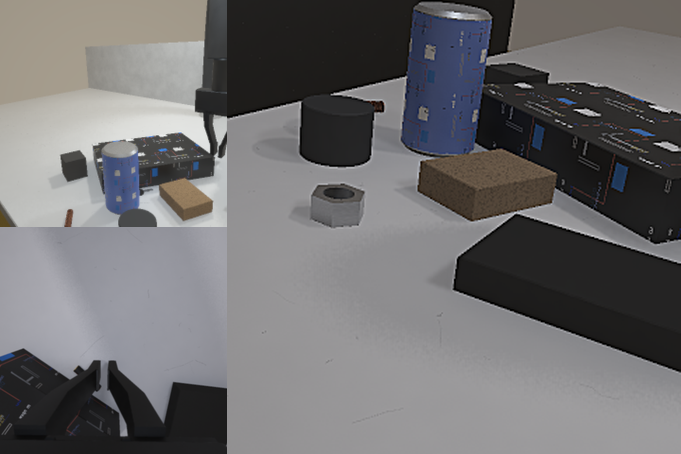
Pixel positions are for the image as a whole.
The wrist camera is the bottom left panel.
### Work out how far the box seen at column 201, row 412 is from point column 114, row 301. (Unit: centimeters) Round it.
19 cm

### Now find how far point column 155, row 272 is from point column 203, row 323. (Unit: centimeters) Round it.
9 cm

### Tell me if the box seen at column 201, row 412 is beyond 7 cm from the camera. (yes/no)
yes

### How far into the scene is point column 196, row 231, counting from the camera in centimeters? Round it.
16 cm

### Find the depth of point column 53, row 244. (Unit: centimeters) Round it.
16 cm

